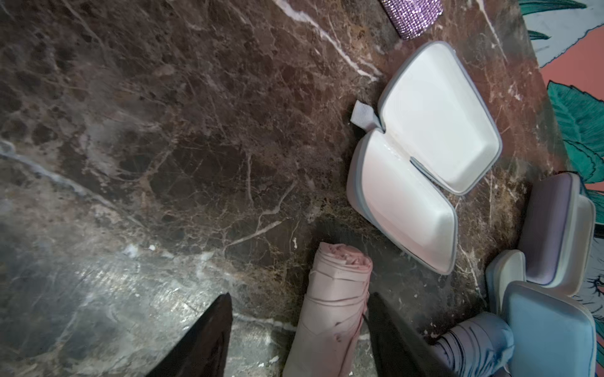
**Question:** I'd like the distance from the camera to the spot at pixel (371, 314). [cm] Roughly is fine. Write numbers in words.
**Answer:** Nine centimetres

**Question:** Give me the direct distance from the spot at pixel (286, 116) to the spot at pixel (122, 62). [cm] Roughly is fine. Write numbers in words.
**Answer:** Eleven centimetres

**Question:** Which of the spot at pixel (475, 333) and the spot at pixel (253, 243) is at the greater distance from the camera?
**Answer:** The spot at pixel (475, 333)

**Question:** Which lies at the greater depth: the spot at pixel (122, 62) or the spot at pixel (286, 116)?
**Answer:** The spot at pixel (286, 116)

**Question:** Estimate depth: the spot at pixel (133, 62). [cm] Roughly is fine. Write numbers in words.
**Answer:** Thirteen centimetres

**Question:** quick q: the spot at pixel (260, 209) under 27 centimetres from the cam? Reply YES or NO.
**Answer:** YES

